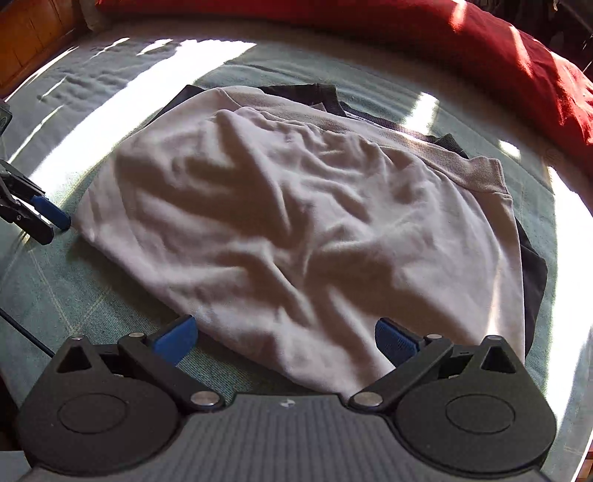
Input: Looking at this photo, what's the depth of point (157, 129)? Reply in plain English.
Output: The distance between the lens and point (157, 129) is 246 millimetres.
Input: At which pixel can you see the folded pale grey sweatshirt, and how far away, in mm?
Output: (297, 223), 200 millimetres
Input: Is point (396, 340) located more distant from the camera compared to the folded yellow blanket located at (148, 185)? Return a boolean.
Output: I'd need a view that shows the folded yellow blanket, and this one doesn't.
